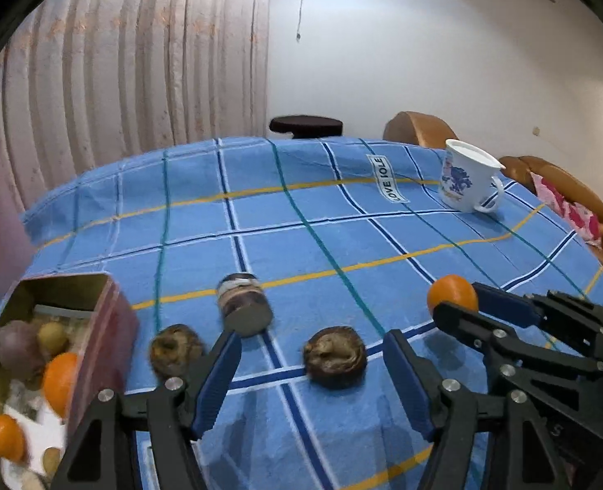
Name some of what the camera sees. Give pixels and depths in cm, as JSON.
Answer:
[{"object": "pink tin box", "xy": [102, 312], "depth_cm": 11.6}, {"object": "small jar", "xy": [245, 309], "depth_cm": 14.8}, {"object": "dark stool", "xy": [306, 125], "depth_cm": 184.3}, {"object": "brown round fruit", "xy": [335, 356], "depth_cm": 12.8}]

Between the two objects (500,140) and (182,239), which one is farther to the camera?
(500,140)

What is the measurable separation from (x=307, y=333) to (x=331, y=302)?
3.5 cm

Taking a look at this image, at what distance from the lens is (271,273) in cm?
21.3

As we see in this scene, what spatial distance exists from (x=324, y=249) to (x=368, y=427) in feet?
0.535

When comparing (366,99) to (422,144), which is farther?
(366,99)

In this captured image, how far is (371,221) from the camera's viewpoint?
0.289 m

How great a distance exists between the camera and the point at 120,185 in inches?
11.22

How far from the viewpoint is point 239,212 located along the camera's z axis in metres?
0.290

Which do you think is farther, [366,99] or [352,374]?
[366,99]

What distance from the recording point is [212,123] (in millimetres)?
1598

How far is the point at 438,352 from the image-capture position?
0.151 metres

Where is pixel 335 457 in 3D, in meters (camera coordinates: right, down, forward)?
(0.017, 0.111, 0.098)

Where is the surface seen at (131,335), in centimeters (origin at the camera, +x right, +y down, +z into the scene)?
(-12.4, 6.2, 14.4)

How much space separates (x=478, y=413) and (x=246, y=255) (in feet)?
0.693

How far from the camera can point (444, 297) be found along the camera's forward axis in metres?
0.136

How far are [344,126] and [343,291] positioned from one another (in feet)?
8.185

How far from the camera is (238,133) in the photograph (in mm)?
1984
